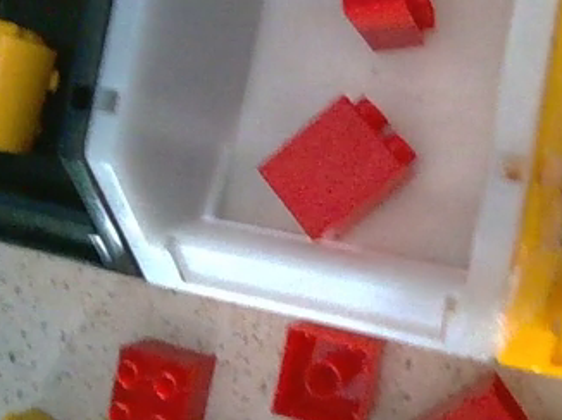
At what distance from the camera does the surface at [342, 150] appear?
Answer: 21.7 cm
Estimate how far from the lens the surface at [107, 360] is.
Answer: 28.3 cm
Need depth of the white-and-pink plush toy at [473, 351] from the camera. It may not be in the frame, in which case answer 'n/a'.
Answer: n/a
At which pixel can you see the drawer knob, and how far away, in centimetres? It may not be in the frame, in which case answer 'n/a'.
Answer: n/a
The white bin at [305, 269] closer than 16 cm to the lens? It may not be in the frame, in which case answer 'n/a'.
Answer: no
